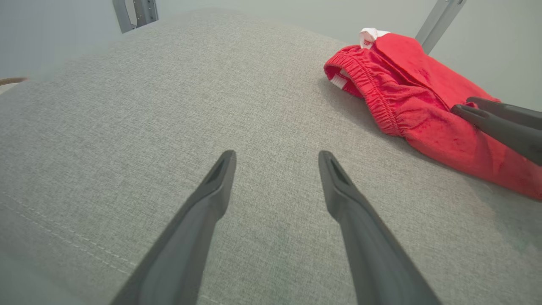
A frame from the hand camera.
How far off is the garment @ 406,84 from whoever took this picture? Tell me briefly. About 20.9 cm from the camera.
